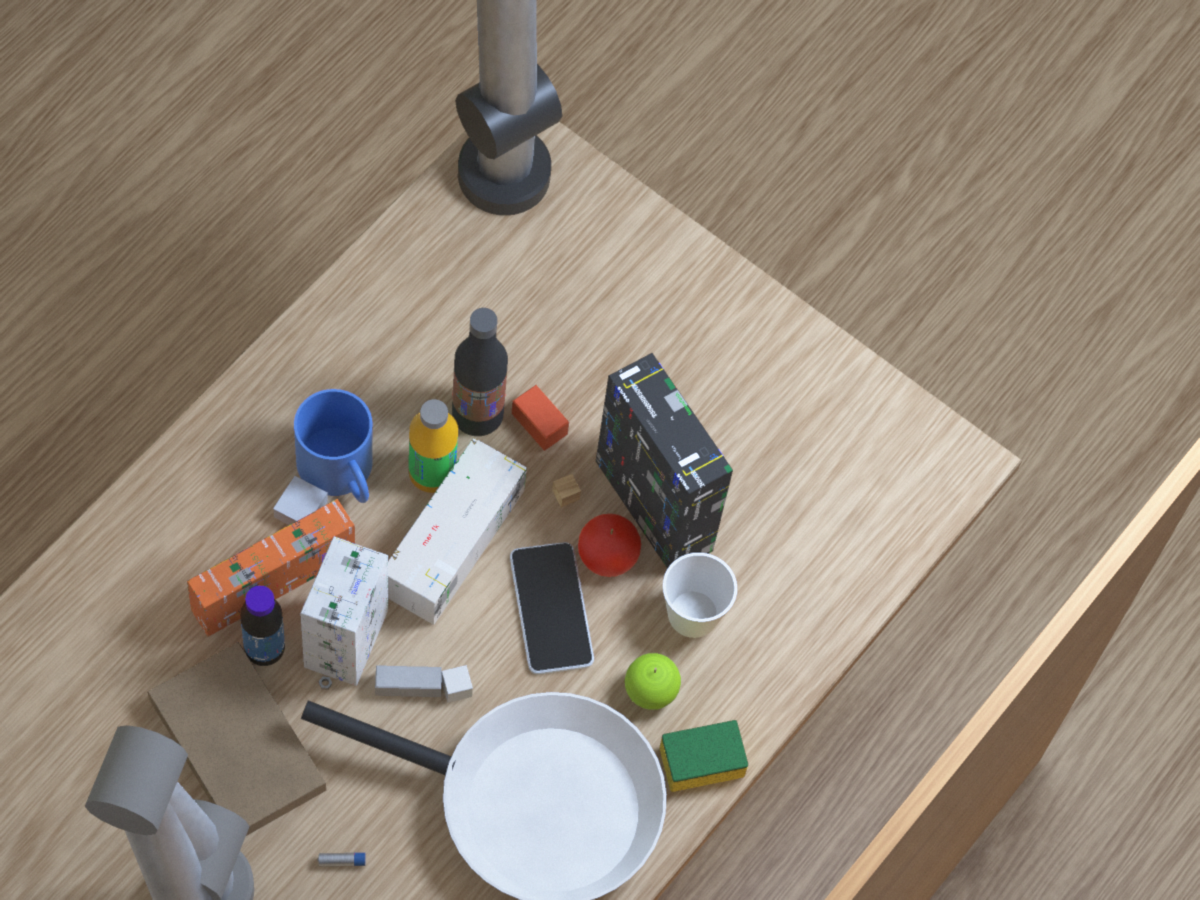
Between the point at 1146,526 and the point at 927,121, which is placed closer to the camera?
the point at 1146,526

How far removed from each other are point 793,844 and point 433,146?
1177mm

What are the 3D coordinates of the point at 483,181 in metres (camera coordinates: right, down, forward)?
(-0.138, -0.318, 3.582)

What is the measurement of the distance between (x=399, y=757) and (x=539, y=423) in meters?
0.434

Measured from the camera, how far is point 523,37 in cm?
332.7

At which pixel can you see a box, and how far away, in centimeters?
[662,461], 324.8 centimeters

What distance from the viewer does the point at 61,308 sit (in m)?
4.310

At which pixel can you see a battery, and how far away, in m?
(342, 859), 3.237 m

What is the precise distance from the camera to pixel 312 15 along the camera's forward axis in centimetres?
454.8

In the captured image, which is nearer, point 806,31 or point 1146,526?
point 1146,526

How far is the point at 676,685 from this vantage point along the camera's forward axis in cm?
331.5

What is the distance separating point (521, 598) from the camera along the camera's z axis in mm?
3386

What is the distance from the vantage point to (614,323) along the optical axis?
11.653 feet

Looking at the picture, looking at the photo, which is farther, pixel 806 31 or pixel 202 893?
pixel 806 31

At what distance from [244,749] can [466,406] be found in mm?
464

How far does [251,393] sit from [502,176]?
0.394 meters

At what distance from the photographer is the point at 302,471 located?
3415 millimetres

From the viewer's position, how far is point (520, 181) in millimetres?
3585

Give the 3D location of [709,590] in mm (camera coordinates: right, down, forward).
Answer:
(123, 158, 3395)
